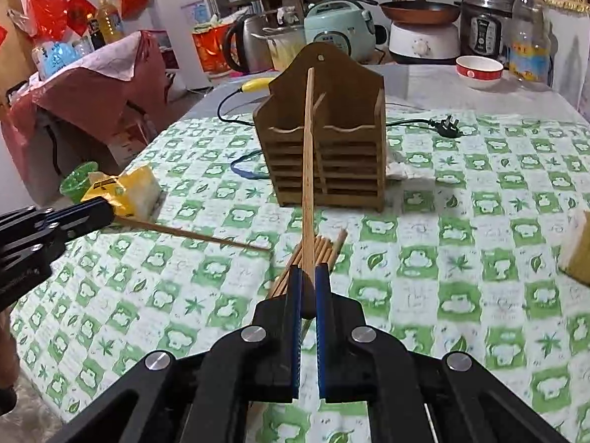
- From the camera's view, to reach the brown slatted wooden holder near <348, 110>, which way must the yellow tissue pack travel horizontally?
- right
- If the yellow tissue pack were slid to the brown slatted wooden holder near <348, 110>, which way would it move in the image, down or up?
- up
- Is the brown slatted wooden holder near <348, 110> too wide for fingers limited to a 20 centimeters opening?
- no
